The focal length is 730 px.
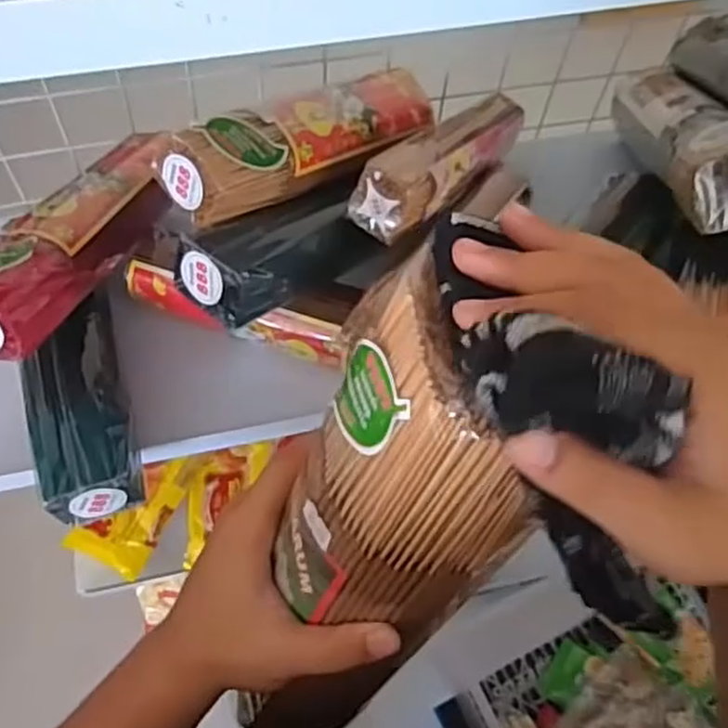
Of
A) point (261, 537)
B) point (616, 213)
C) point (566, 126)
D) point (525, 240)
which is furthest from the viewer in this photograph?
point (566, 126)

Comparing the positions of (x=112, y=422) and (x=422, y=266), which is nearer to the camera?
(x=422, y=266)

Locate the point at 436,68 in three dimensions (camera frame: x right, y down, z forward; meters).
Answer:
(0.071, -0.289, 0.714)

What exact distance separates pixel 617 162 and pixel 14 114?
0.61m

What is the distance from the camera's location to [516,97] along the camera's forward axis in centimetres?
76.9

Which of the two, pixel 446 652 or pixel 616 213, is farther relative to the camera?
pixel 446 652

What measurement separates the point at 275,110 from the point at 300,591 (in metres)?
0.38

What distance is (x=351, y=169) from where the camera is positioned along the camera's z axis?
1.891 feet

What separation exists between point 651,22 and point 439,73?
22.1 cm

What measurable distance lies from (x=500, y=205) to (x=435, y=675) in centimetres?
63.2

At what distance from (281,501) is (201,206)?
260 millimetres

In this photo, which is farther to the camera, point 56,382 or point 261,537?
point 56,382

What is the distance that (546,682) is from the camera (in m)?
0.97

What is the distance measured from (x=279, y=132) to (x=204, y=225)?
9.1 centimetres

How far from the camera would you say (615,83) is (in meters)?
0.78

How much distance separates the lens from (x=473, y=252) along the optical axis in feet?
0.83

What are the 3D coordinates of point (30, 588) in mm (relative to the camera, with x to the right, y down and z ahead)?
(-730, 490, 1596)

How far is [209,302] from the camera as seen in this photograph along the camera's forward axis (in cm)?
53.4

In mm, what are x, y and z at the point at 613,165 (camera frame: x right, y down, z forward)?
(273, -217, 799)

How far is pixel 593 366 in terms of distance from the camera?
178mm

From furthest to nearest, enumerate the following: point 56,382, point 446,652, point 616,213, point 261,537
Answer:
point 446,652 > point 616,213 > point 56,382 > point 261,537

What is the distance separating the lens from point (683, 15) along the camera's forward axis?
2.394 ft

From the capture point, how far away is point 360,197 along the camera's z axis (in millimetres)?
568
